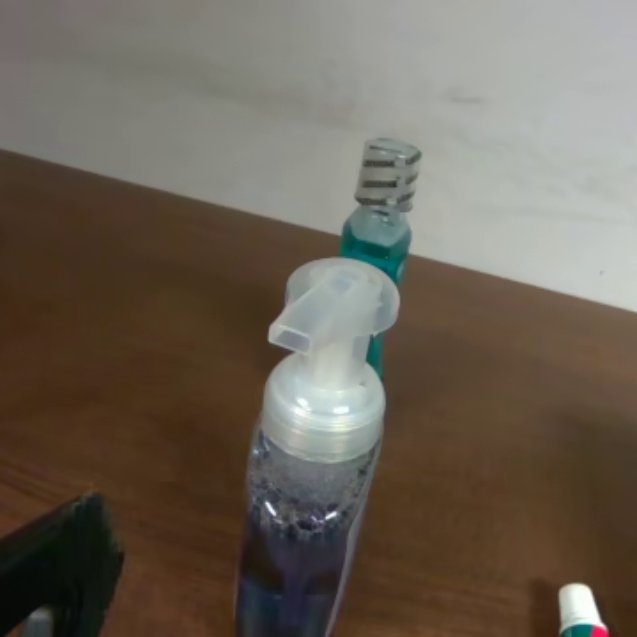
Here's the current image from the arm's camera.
[request] Which fits the blank to make this false, closer to or farther from: 'the toothpaste cap at pixel (581, 613) is ___ the camera than the pump bottle at pixel (315, 478)'?
[reply] closer to
[request] Measuring horizontal pixel position from the image's left edge, is the pump bottle at pixel (315, 478) nearer to that edge than the toothpaste cap at pixel (581, 613)?
[reply] yes
